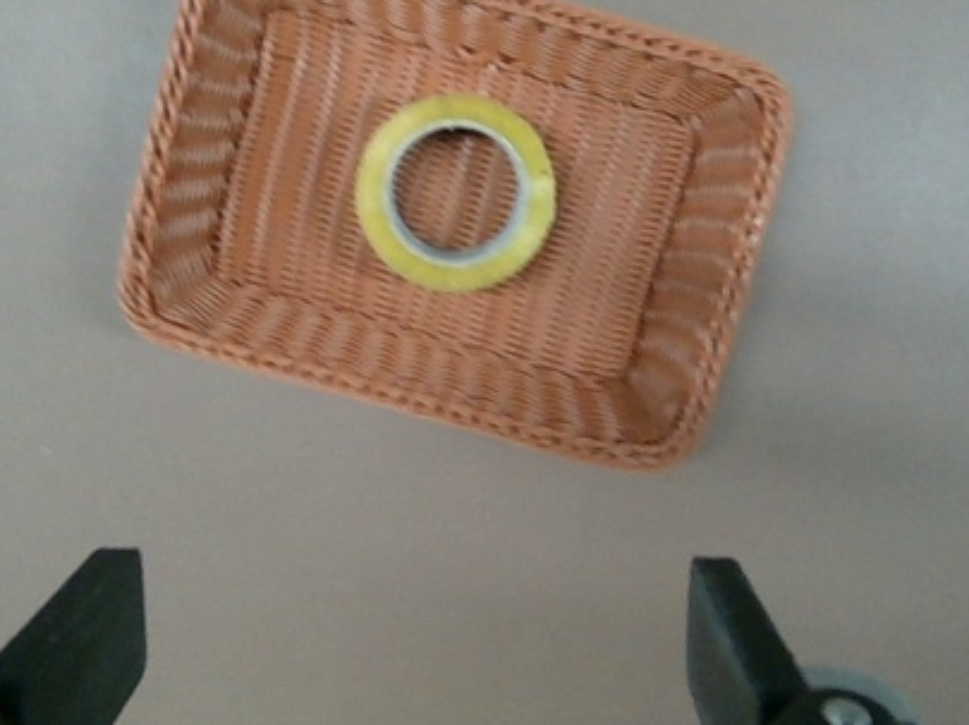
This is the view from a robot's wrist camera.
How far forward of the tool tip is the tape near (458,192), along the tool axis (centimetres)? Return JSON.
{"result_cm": 42.1}

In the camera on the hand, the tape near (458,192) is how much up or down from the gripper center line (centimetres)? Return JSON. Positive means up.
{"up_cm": 6.5}

